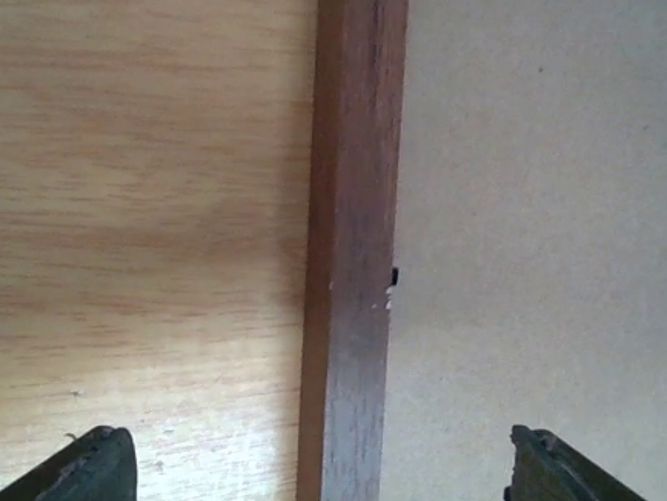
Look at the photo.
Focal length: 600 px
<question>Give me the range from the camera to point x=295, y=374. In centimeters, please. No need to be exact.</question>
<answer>~14 cm.</answer>
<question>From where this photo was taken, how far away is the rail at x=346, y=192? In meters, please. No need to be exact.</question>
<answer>~0.13 m.</answer>
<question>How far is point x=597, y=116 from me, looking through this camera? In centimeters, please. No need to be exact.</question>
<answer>~16 cm.</answer>
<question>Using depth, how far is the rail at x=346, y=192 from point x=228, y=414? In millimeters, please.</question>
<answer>~58 mm.</answer>
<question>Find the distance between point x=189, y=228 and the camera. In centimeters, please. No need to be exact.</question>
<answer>~13 cm.</answer>
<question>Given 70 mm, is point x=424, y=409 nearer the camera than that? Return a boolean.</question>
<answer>False</answer>
